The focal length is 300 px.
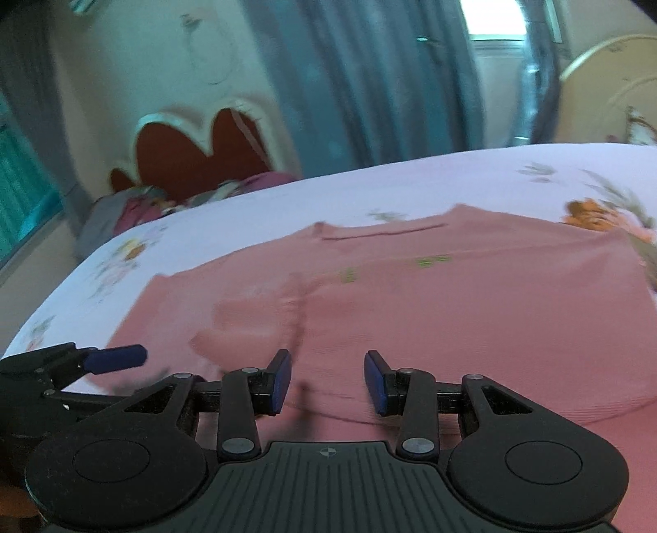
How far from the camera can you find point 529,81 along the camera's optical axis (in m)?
0.800

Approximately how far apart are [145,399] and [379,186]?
416mm

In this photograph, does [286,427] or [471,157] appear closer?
[286,427]

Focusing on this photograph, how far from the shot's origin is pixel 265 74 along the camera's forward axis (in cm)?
115.8

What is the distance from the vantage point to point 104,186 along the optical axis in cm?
175.9

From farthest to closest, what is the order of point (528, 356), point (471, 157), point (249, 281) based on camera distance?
1. point (471, 157)
2. point (249, 281)
3. point (528, 356)

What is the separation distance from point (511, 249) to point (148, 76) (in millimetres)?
1928

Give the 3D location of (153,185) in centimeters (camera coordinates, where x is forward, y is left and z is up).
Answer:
(166.1, 109.4, 63.1)

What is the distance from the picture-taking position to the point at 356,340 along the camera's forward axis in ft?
0.738

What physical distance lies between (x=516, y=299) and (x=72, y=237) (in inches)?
95.77

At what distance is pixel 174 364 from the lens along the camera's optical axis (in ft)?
0.791

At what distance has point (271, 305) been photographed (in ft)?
0.920

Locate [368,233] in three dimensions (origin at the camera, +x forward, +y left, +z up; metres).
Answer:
(0.337, -0.048, 0.057)

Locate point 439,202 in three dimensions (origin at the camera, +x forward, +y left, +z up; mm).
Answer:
(345, -138, 99)

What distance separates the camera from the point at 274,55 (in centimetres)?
100.6

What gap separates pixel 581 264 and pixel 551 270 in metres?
0.035

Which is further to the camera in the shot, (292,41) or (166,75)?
(166,75)

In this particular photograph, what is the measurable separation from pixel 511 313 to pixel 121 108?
221.5cm

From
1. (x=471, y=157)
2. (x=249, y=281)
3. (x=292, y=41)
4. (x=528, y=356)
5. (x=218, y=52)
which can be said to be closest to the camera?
(x=528, y=356)

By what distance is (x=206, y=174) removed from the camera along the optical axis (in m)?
1.528

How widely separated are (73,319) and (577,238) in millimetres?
759

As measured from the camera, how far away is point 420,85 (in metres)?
0.972

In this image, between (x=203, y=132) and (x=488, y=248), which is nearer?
(x=488, y=248)
